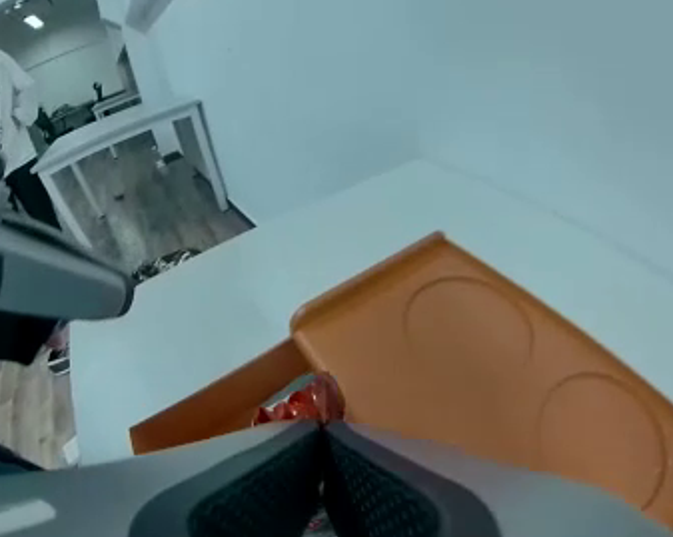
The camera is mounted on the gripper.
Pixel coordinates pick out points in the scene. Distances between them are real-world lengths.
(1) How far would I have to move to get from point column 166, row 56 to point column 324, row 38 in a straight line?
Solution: The Euclidean distance from point column 166, row 56 to point column 324, row 38 measures 193.4 cm.
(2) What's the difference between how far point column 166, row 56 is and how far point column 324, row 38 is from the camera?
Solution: From the camera, point column 166, row 56 is more distant than point column 324, row 38 by 115.2 cm.
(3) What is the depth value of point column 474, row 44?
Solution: Point column 474, row 44 has a depth from the camera of 35.5 cm.
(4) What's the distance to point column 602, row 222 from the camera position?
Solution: In camera coordinates, point column 602, row 222 has a depth of 32.7 cm.
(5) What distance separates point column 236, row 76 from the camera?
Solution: The depth at point column 236, row 76 is 100.6 cm.
